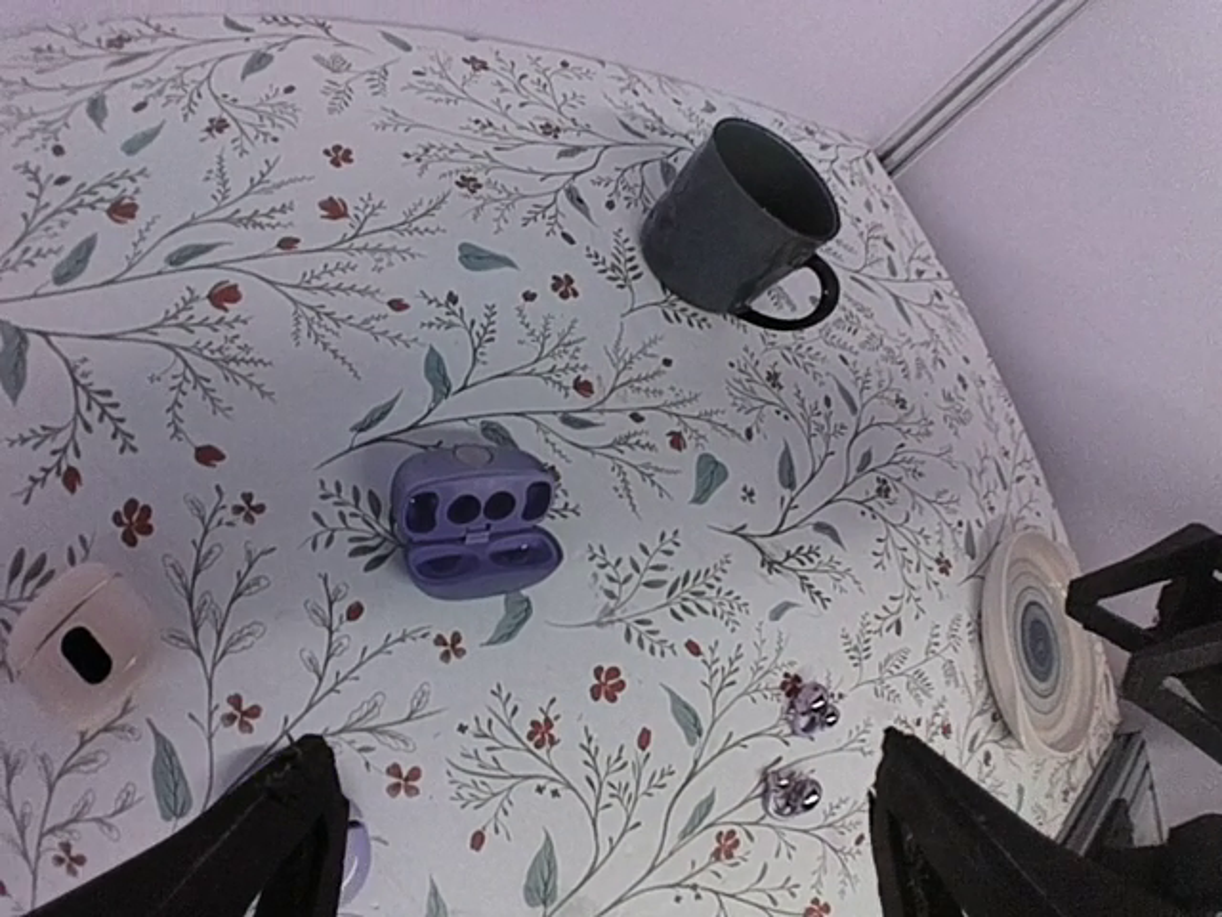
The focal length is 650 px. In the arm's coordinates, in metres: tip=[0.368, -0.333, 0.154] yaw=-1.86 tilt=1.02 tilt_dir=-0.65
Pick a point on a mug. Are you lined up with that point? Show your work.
Mug: at (745, 214)
Going straight down, the gripper lands at: (400, 762)
Offset right in the picture ≈ 0.119 m
Offset up in the picture ≈ 0.250 m
Picture right, in the arm's axes = (cos(yaw), sin(yaw)) = (cos(-1.86), sin(-1.86)) = (-0.285, -0.958)
Picture up, in the arm's axes = (-sin(yaw), cos(yaw)) = (0.958, -0.285)
Move = offset right × picture right + offset up × picture up = 0.119 × (-0.285, -0.958) + 0.250 × (0.958, -0.285) = (0.206, -0.185) m
Target = tip + move = (0.368, -0.333) + (0.206, -0.185) = (0.574, -0.518) m
Length of the move = √(0.206² + (-0.185)²) = 0.277 m
Lined up (within 0.02 m)? 0.277 ≥ 0.02, so no
